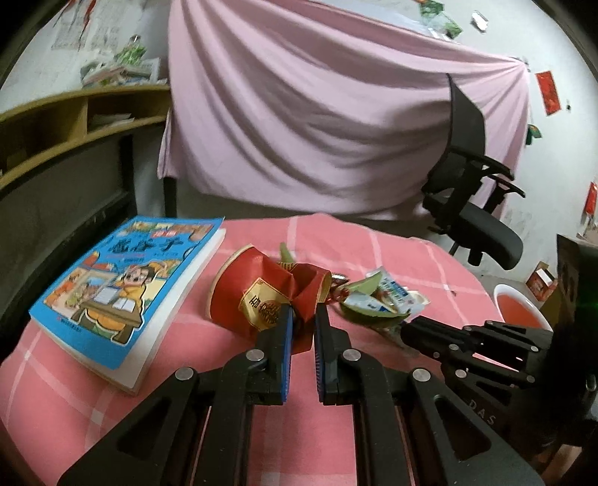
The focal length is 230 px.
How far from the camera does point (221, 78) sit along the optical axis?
2.135 ft

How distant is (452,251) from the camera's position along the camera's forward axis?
839mm

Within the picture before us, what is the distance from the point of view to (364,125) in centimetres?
79.0

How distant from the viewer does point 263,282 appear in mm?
132

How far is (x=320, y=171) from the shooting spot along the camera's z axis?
0.907 metres

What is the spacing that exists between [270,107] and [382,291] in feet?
2.729

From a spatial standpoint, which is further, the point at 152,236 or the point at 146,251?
the point at 152,236

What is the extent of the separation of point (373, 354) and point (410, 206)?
101.5 centimetres

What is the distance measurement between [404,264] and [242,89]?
843 mm

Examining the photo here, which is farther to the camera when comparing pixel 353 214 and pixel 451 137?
pixel 353 214

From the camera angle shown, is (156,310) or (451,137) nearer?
(156,310)

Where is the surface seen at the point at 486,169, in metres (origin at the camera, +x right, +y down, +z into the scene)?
(0.535, -0.238, 0.465)

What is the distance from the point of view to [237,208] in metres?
1.051

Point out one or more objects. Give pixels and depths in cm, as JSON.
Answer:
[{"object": "blue cartoon-cover book", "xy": [123, 284], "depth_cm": 14.1}]

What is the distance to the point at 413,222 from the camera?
112.8 cm

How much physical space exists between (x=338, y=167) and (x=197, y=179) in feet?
1.950

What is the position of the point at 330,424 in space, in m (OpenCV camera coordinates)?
(0.017, 0.101, 0.106)

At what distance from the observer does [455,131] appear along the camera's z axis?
563 millimetres
